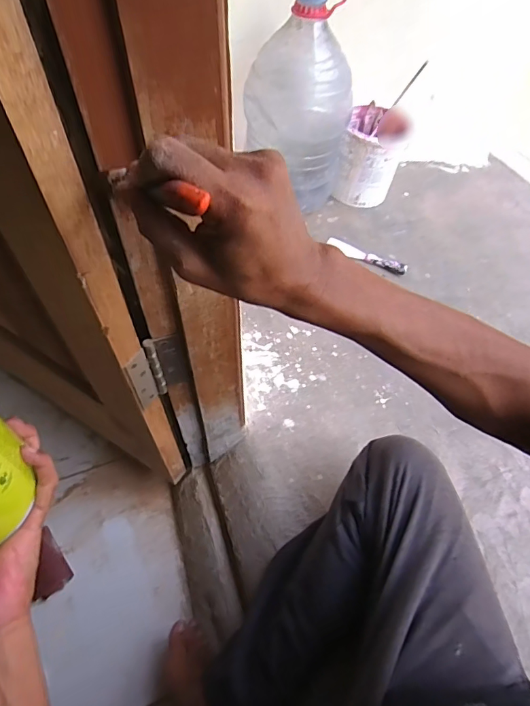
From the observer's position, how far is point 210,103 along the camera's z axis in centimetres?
30.4

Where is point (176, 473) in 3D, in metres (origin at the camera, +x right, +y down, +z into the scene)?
(-0.153, 0.208, 0.755)

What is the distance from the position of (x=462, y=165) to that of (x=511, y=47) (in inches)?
12.24

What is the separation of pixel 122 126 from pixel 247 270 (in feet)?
0.497

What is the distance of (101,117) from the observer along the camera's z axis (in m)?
0.294

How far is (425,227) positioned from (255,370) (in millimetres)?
644

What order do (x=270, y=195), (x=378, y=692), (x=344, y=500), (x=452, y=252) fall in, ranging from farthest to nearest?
(x=452, y=252) > (x=344, y=500) > (x=378, y=692) > (x=270, y=195)

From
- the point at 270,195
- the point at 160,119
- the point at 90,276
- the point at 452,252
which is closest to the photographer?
the point at 270,195

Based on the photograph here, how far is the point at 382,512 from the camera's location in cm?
57.1

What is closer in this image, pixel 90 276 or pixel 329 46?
pixel 90 276

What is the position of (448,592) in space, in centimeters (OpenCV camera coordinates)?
(20.9, 27.4, 49.8)

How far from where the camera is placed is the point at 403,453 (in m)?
0.607

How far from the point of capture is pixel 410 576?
51.7cm

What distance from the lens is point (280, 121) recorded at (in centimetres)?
93.5

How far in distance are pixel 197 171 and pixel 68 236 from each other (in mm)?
168

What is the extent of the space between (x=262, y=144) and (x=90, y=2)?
785mm

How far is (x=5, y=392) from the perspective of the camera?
3.189 feet

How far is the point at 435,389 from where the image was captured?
0.329m

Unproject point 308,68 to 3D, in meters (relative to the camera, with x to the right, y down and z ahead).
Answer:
(0.088, -0.573, 0.879)

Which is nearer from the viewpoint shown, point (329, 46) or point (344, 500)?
point (344, 500)

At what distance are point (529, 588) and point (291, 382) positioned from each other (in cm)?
49.7

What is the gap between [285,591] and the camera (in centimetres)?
58.5

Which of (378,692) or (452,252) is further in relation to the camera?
(452,252)
